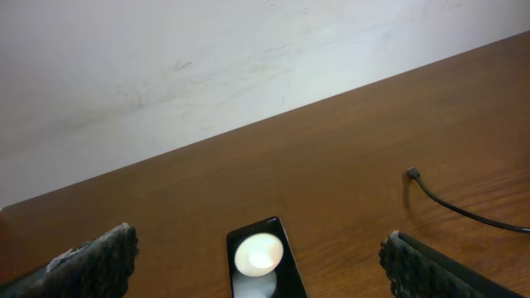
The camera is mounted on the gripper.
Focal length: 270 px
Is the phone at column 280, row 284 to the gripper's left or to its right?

Should be right.

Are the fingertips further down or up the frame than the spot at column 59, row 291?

In the frame, the fingertips appear further up.

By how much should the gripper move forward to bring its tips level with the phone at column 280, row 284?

110 millimeters along the approach axis.

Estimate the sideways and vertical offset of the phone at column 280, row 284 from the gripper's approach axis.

The gripper should go 15 millimeters to the right and 165 millimeters down.

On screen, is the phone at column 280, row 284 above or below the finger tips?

The phone at column 280, row 284 appears below the finger tips in the image.

